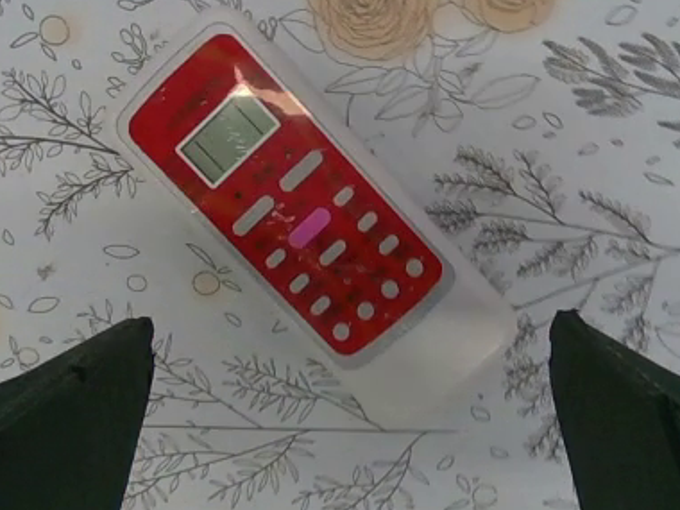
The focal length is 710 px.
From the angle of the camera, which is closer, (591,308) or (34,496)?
(34,496)

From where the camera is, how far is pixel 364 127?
0.708 feet

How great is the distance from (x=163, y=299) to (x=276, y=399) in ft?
0.162

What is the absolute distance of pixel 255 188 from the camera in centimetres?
20.4

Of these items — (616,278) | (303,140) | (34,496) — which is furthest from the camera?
(616,278)

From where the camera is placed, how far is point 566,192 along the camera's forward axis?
21.7 centimetres

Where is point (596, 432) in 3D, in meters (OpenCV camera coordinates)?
(0.044, 0.031, 0.120)

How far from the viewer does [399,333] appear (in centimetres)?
21.0

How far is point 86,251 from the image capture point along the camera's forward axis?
8.93 inches

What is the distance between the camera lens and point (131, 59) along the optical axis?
215mm

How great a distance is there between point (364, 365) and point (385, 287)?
26 millimetres

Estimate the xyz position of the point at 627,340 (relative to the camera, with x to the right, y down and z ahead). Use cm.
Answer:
(9.3, 2.8, 22.5)

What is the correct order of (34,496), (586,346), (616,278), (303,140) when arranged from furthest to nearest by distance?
1. (616,278)
2. (303,140)
3. (586,346)
4. (34,496)

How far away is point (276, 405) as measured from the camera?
0.234 metres

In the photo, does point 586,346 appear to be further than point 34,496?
Yes

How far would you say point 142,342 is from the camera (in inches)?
5.66

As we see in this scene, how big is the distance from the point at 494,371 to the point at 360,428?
48mm

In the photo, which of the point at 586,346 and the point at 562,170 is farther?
the point at 562,170

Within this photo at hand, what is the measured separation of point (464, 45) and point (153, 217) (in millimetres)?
110

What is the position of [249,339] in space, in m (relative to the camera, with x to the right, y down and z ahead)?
(-0.029, 0.027, 0.230)

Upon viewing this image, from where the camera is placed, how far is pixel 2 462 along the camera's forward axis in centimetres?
8.8

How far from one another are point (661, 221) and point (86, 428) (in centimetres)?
17.9

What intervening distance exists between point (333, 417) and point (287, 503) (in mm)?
35
